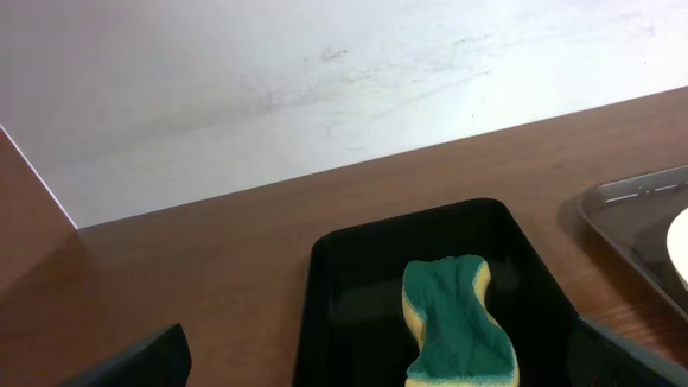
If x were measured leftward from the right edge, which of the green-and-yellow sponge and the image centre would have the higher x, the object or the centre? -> The centre.
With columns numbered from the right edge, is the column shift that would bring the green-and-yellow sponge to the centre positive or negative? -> Positive.
